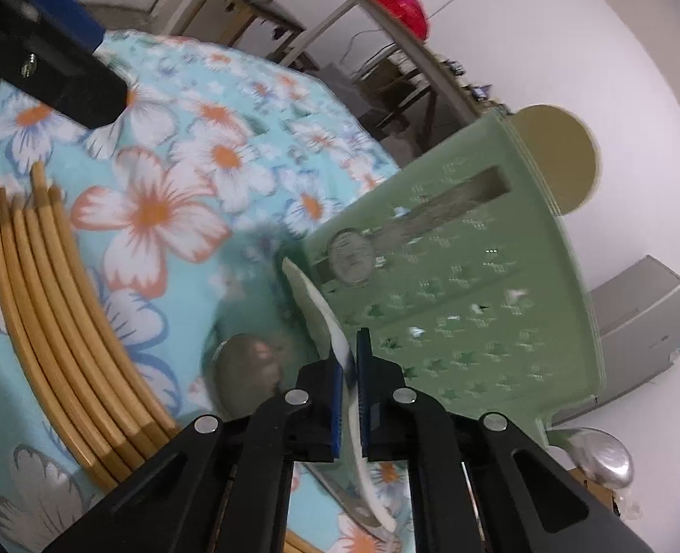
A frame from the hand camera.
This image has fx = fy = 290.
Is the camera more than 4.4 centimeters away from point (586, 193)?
yes

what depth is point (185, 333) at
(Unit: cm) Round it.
11 centimeters

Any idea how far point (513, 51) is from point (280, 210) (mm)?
2417 millimeters

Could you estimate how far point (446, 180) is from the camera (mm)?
106 millimeters

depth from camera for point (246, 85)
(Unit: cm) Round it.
23 centimeters

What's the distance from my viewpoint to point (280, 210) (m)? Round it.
0.18 meters

